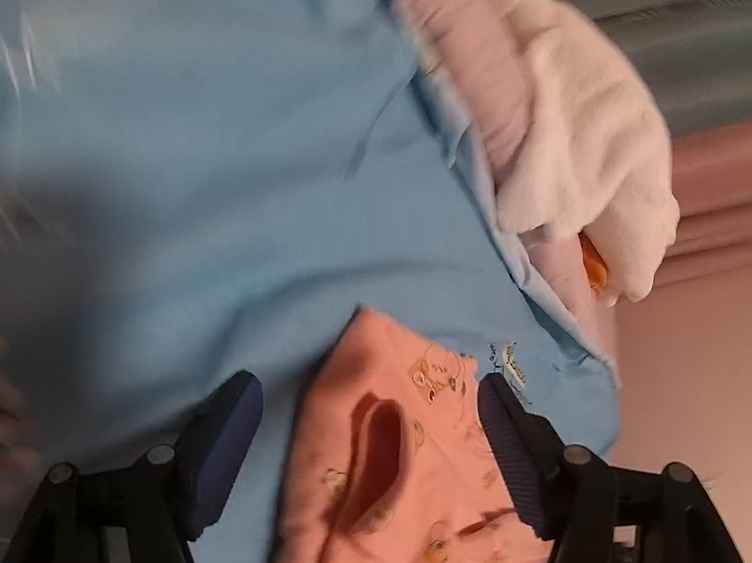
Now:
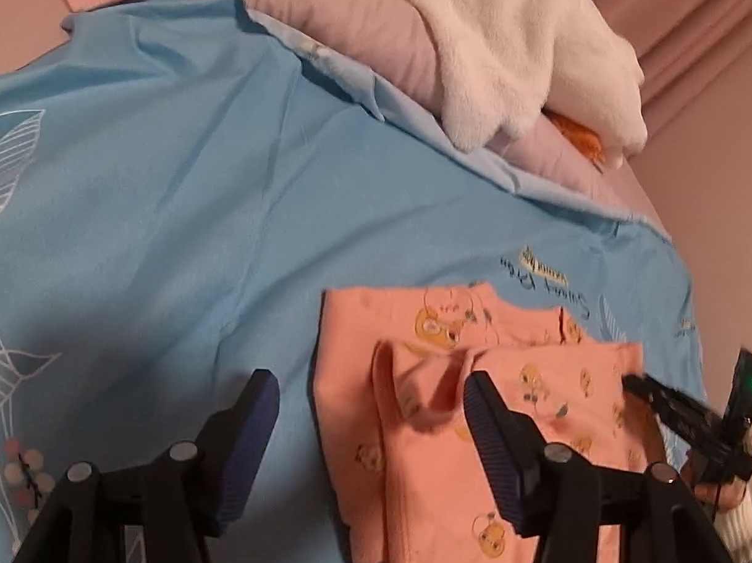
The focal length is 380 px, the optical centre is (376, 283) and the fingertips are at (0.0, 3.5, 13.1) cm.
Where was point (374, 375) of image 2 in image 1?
[366, 401]
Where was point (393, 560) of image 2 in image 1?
out of view
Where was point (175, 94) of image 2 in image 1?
[299, 34]
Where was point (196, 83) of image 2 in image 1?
[321, 35]
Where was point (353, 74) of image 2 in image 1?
[453, 110]
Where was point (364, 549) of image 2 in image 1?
out of view
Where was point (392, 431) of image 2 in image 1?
[360, 462]
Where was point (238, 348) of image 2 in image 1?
[262, 323]
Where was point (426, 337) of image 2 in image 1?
[414, 386]
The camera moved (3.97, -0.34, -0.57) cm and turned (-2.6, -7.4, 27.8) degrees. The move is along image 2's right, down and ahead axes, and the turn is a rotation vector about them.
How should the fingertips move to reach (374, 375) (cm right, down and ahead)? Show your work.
Same point in image 1: (366, 401)
Lens distortion: small
Without the rotation = (366, 401) rotated by (2.6, 7.4, -27.8) degrees = (466, 364)
Parallax in x = 466 - 374 = 92 px
Pixels from centre = 466 - 376 = 90 px
Depth = (focal length * move right - pixels from centre * move ahead) / parallax = (380 * 3.97 - 90 * (-0.57)) / 92 = (1508.6 - (-51.3)) / 92 = 1559.9 / 92 = 17.0 cm
Right of the camera = (x - centre x) * depth / focal length = (374 - 376) * 17.0 / 380 = -0.1 cm
Down from the camera = (y - centre y) * depth / focal length = (375 - 283) * 17.0 / 380 = 4.1 cm
Offset = (right, down, depth) - fingertips = (-0.1, 4.1, 17.0) - (0.0, 3.5, 13.1) = (-0.1, 0.6, 3.9) cm
Would the fingertips close on that exact spot? no
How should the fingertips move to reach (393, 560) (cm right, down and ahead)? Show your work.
Same point in image 1: out of view, so can't triangulate
Estimated depth ~ 11.4 cm
Right of the camera ~ 0.6 cm
Down from the camera ~ 10.4 cm
Offset = (right, down, depth) - fingertips = (0.6, 10.4, 11.4) - (0.0, 3.5, 13.1) = (0.6, 6.9, -1.7) cm
Would the fingertips close on that exact spot? no
